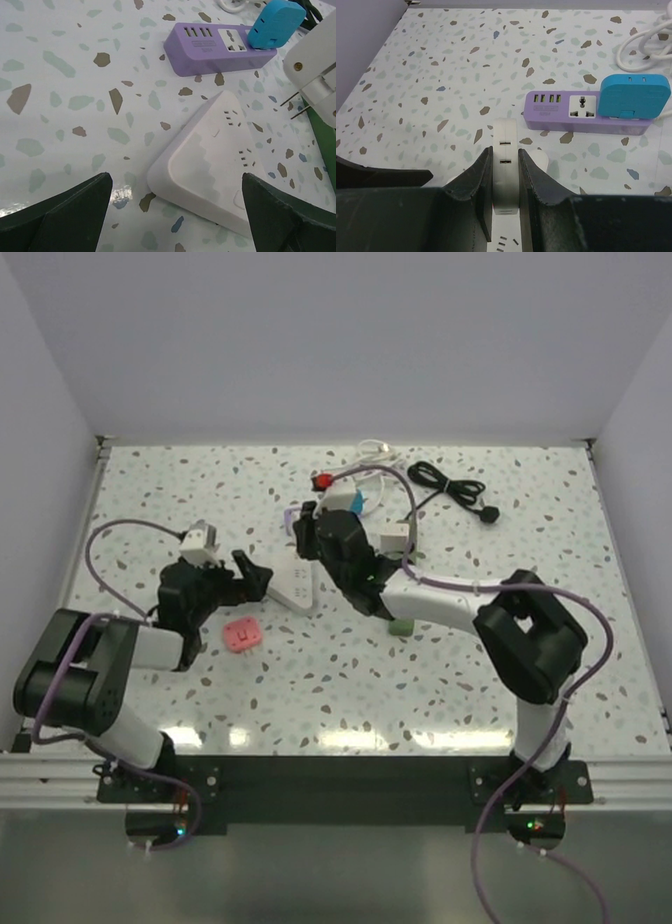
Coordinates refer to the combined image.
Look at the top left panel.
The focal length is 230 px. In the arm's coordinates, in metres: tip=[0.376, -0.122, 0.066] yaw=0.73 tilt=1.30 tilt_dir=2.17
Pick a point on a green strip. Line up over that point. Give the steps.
Green strip: at (335, 167)
Spot straight below the gripper: (171, 180)
Offset right in the image ≈ 0.259 m
Offset up in the image ≈ 0.054 m
Image right, in the arm's axes = (cos(yaw), sin(yaw)) = (cos(0.73), sin(0.73)) = (0.745, 0.667)
Image up, in the arm's axes = (-sin(yaw), cos(yaw)) = (-0.667, 0.745)
Move = offset right · image right + offset up · image up = 0.259 · (0.745, 0.667) + 0.054 · (-0.667, 0.745) = (0.157, 0.213) m
Target = tip + move = (0.376, -0.122) + (0.157, 0.213) = (0.533, 0.091) m
Length of the move = √(0.157² + 0.213²) = 0.265 m
Already lined up (within 0.02 m)? 0.265 ≥ 0.02, so no
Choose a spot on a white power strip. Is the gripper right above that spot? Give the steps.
White power strip: at (211, 164)
Spot straight below the gripper: (171, 180)
Offset right in the image ≈ 0.038 m
Offset up in the image ≈ 0.018 m
Image right, in the arm's axes = (cos(yaw), sin(yaw)) = (cos(0.73), sin(0.73)) = (0.745, 0.667)
Image up, in the arm's axes = (-sin(yaw), cos(yaw)) = (-0.667, 0.745)
Move = offset right · image right + offset up · image up = 0.038 · (0.745, 0.667) + 0.018 · (-0.667, 0.745) = (0.016, 0.039) m
Target = tip + move = (0.376, -0.122) + (0.016, 0.039) = (0.392, -0.083) m
Length of the move = √(0.016² + 0.039²) = 0.042 m
Lined up (within 0.02 m)? 0.042 ≥ 0.02, so no
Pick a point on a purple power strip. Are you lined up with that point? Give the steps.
Purple power strip: at (216, 43)
Spot straight below the gripper: (171, 180)
Offset right in the image ≈ 0.057 m
Offset up in the image ≈ 0.168 m
Image right, in the arm's axes = (cos(yaw), sin(yaw)) = (cos(0.73), sin(0.73)) = (0.745, 0.667)
Image up, in the arm's axes = (-sin(yaw), cos(yaw)) = (-0.667, 0.745)
Move = offset right · image right + offset up · image up = 0.057 · (0.745, 0.667) + 0.168 · (-0.667, 0.745) = (-0.070, 0.163) m
Target = tip + move = (0.376, -0.122) + (-0.070, 0.163) = (0.306, 0.041) m
Length of the move = √((-0.070)² + 0.163²) = 0.177 m
Lined up (within 0.02 m)? 0.177 ≥ 0.02, so no
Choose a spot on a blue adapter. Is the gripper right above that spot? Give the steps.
Blue adapter: at (276, 23)
Spot straight below the gripper: (171, 180)
Offset right in the image ≈ 0.115 m
Offset up in the image ≈ 0.191 m
Image right, in the arm's axes = (cos(yaw), sin(yaw)) = (cos(0.73), sin(0.73)) = (0.745, 0.667)
Image up, in the arm's axes = (-sin(yaw), cos(yaw)) = (-0.667, 0.745)
Move = offset right · image right + offset up · image up = 0.115 · (0.745, 0.667) + 0.191 · (-0.667, 0.745) = (-0.042, 0.219) m
Target = tip + move = (0.376, -0.122) + (-0.042, 0.219) = (0.334, 0.097) m
Length of the move = √((-0.042)² + 0.219²) = 0.223 m
Lined up (within 0.02 m)? 0.223 ≥ 0.02, so no
